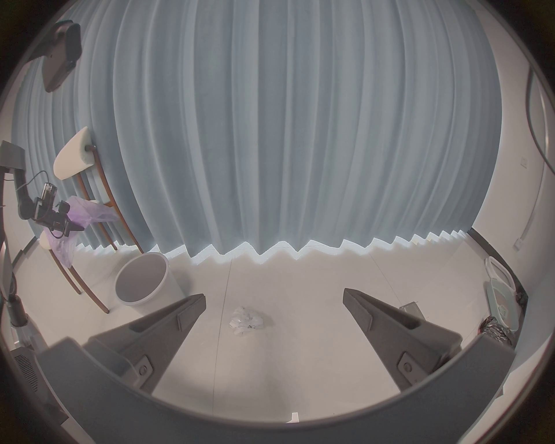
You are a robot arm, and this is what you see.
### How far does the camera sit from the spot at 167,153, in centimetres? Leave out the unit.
46.5

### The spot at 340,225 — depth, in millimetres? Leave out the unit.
730

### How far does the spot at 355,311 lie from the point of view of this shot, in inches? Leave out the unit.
3.2

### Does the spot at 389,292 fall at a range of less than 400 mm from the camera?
No.

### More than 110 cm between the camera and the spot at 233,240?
No.

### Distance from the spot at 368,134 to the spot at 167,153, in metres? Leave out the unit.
0.776

